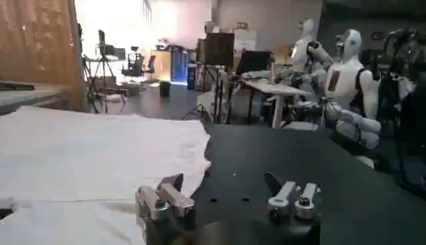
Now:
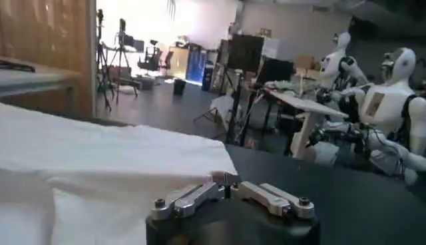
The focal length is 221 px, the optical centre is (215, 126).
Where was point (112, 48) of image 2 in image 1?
[95, 60]
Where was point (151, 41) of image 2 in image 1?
[132, 48]
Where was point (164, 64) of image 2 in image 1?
[147, 68]
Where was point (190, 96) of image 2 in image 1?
[177, 97]
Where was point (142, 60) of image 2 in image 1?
[126, 68]
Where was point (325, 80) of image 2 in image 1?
[296, 65]
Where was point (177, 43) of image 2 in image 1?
[158, 46]
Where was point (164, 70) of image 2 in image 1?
[149, 75]
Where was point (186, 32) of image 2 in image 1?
[165, 35]
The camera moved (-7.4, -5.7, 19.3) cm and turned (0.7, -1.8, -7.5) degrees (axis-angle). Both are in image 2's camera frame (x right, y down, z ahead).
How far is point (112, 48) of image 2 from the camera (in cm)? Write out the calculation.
In image 1: (95, 60)
Lens distortion: small
Without the rotation = (95, 60) rotated by (-0.7, 1.8, 7.5) degrees = (113, 50)
Shift in y = 50 − 48 = 2 px, too small to triangulate
Estimated depth ≈ 447.1 cm
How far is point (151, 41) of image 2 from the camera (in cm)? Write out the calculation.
In image 1: (132, 48)
Lens distortion: small
Without the rotation = (132, 48) rotated by (-0.7, 1.8, 7.5) degrees = (151, 42)
Shift in y = 42 − 41 = 1 px, too small to triangulate
Estimated depth ≈ 631.6 cm
